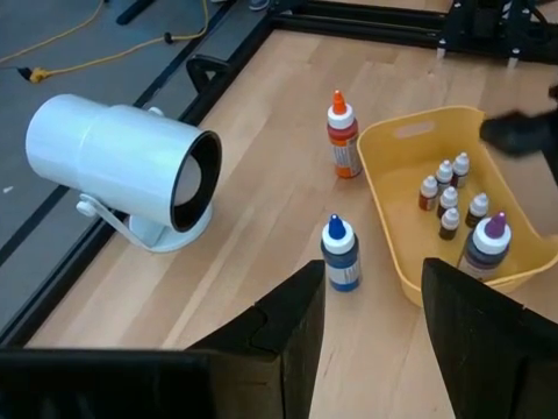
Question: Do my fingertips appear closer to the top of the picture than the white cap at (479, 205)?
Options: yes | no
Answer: no

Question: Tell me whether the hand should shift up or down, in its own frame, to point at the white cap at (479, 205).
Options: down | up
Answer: down

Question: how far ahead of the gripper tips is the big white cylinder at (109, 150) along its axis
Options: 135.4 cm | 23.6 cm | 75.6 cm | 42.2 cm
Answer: 23.6 cm

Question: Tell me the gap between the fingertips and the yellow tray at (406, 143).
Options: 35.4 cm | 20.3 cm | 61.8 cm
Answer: 35.4 cm

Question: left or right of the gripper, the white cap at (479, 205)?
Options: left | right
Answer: right

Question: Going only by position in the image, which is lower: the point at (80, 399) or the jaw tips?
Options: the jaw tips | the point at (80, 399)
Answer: the point at (80, 399)

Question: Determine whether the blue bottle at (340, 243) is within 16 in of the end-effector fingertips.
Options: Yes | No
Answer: Yes

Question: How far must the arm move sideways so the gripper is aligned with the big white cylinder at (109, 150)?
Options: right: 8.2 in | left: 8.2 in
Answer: left: 8.2 in

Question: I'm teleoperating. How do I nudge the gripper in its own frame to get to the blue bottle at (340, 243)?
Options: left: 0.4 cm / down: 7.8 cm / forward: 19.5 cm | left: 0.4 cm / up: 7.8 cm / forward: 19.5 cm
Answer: left: 0.4 cm / down: 7.8 cm / forward: 19.5 cm

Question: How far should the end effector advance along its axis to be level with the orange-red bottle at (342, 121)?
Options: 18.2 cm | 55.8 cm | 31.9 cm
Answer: 31.9 cm

